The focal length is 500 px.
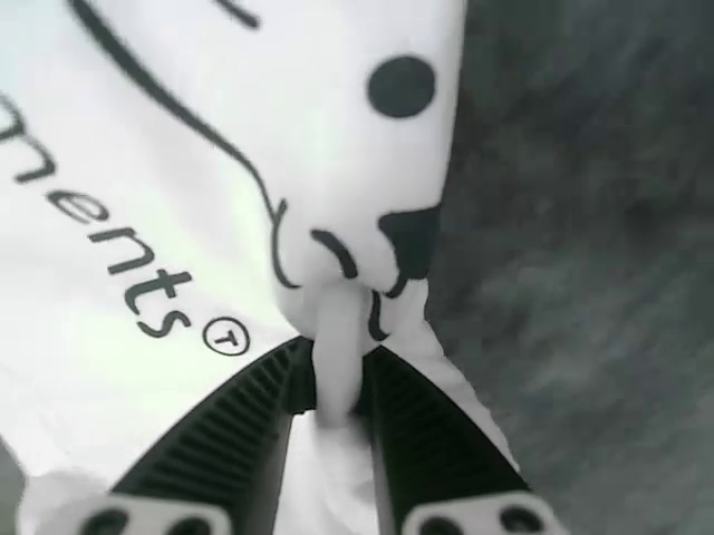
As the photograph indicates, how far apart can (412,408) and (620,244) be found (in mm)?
75

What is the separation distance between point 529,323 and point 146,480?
110 mm

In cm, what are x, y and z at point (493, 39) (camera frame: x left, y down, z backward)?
(-2.7, -5.0, -11.0)

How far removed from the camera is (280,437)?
9.8 cm

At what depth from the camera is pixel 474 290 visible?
0.145m

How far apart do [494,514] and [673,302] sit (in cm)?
10.0

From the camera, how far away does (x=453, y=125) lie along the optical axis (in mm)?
118

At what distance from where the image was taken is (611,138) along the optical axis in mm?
120

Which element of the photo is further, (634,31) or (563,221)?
(563,221)

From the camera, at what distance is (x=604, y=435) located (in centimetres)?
17.3

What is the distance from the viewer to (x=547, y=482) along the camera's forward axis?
18.7 centimetres

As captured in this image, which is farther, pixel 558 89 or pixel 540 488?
pixel 540 488

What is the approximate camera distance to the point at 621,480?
184 mm

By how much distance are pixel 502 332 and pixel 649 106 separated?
0.072 m

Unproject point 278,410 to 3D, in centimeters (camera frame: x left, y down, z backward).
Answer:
(1.8, 2.9, -10.2)

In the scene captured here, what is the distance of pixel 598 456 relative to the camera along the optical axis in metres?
0.178

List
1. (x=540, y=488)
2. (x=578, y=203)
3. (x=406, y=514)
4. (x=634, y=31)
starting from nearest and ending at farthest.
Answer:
(x=406, y=514)
(x=634, y=31)
(x=578, y=203)
(x=540, y=488)

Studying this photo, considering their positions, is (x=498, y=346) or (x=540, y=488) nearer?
(x=498, y=346)

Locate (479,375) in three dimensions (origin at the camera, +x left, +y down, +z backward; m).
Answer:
(-0.036, 0.034, -0.162)

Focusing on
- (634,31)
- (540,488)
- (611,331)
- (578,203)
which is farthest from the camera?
(540,488)

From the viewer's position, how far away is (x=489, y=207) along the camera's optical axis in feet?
0.431

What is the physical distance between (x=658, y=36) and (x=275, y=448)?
0.116m

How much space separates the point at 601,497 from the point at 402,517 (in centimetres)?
14.6
